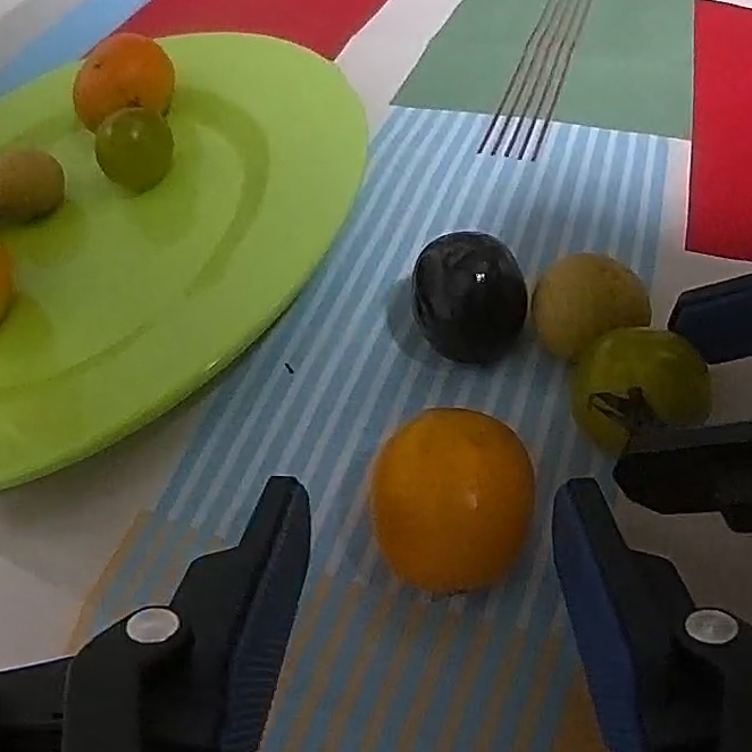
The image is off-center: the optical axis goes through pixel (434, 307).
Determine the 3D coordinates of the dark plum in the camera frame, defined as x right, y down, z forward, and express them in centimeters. [0.9, -0.5, 15.5]
